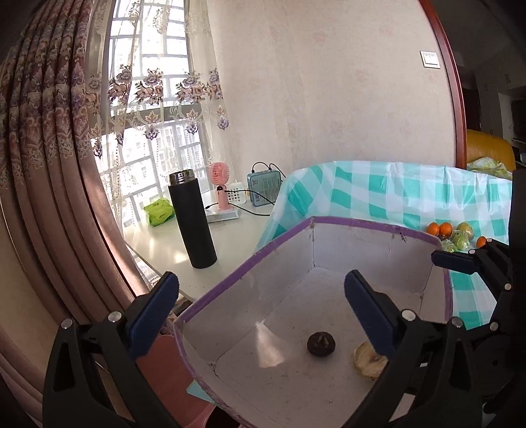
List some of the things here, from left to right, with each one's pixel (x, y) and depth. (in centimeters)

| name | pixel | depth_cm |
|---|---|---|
| green tissue packet | [160, 210] | 77.6 |
| black thermos bottle | [184, 191] | 38.3 |
| pink handheld fan | [219, 172] | 73.9 |
| white power strip | [237, 195] | 82.9 |
| white box with purple trim | [273, 344] | 26.1 |
| dark brown mushroom | [320, 344] | 22.6 |
| beige dried mushroom | [370, 364] | 17.9 |
| orange fruit | [433, 228] | 38.7 |

